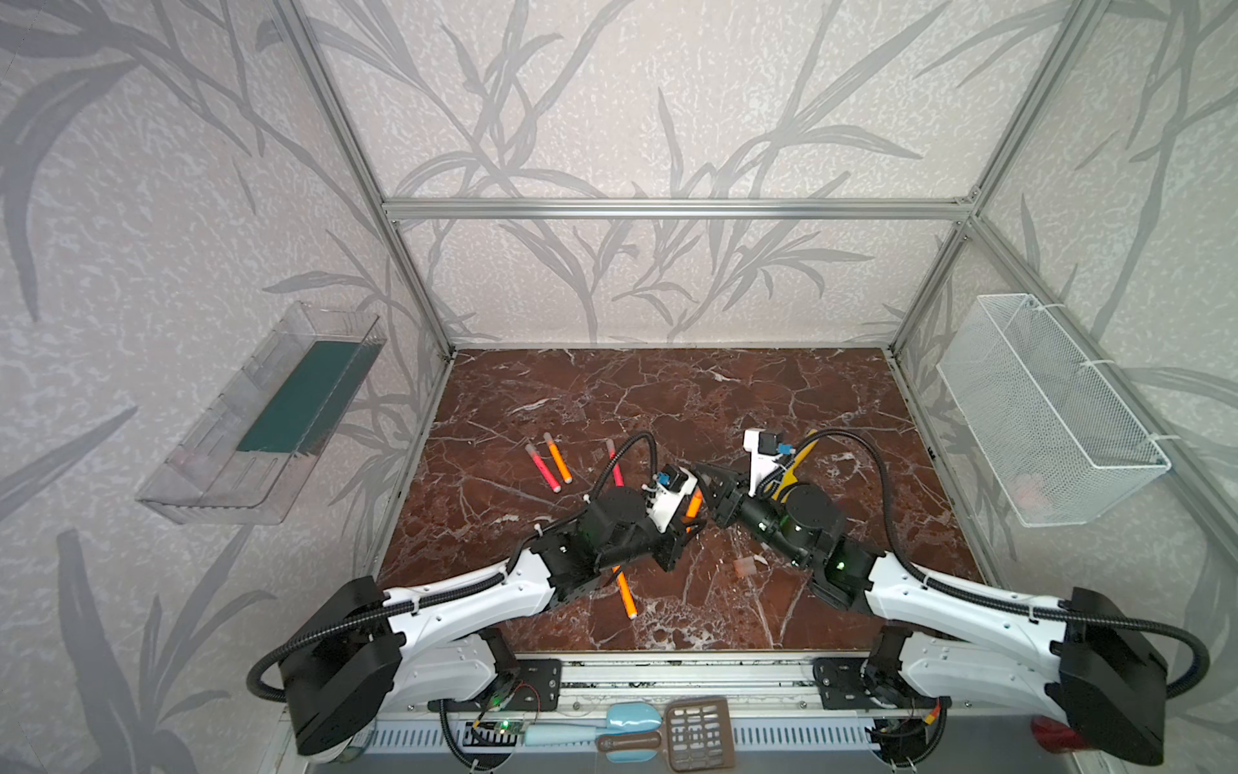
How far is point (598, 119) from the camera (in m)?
0.862
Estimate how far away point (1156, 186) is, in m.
0.644
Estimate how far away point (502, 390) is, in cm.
115.0
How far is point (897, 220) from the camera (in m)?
1.015
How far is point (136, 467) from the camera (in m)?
0.529
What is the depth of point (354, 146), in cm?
85.5
